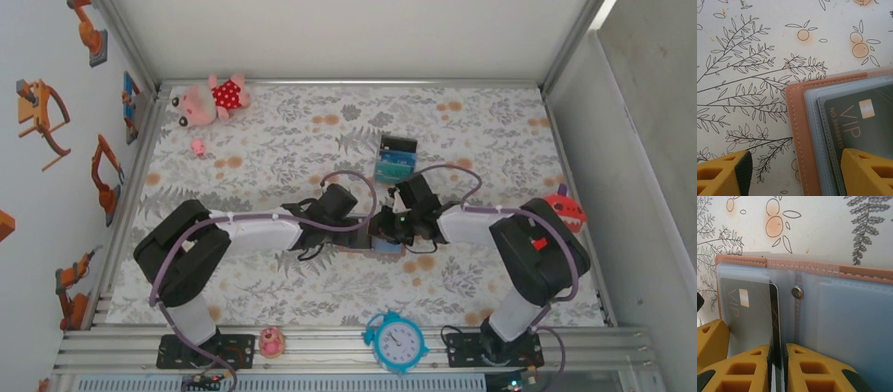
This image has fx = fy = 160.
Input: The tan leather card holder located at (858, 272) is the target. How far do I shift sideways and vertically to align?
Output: I'd say 33mm to the right and 51mm up.
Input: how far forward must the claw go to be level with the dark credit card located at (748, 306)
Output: Close to 19mm.
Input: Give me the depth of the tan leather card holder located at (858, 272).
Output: That's 65mm.
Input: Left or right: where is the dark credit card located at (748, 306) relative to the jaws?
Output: left
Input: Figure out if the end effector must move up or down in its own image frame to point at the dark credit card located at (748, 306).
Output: Nudge it up.
